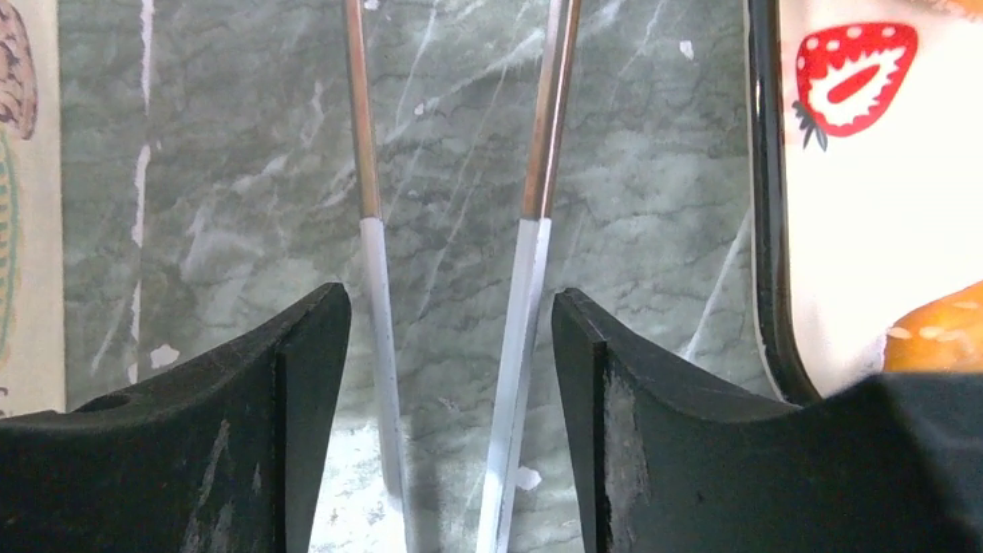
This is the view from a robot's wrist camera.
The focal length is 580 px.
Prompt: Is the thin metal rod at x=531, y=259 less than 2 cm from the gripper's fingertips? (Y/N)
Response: N.

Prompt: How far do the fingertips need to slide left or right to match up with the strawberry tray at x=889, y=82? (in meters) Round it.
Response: Right 0.12 m.

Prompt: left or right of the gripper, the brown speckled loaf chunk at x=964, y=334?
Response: Right.

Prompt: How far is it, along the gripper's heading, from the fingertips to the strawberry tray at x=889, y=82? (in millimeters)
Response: 53 mm.

